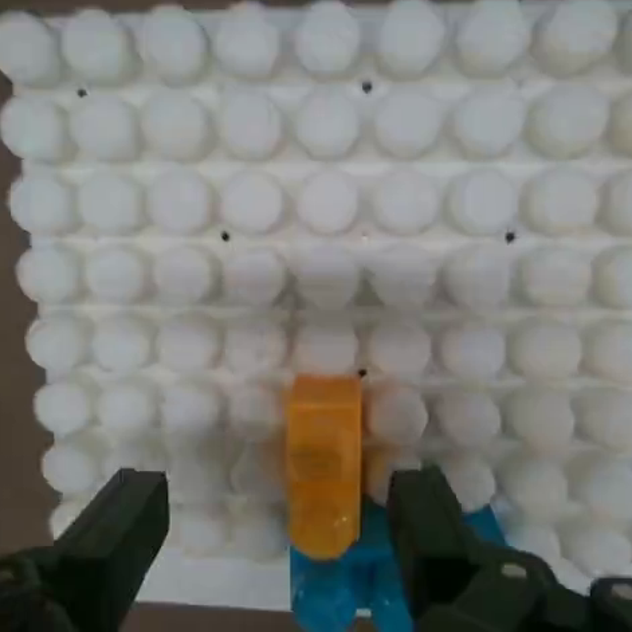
What's the actual width across the yellow block located at (325, 458)? Round it. Tell me briefly.
Maybe 3 cm.
How far off is the yellow block located at (325, 458) from whoever took this picture? Round it. Answer in a sentence.
The camera is 20 cm from the yellow block located at (325, 458).
how long is the thing, the yellow block located at (325, 458)
Round it. Answer in a sentence.
My estimate is 7 cm.
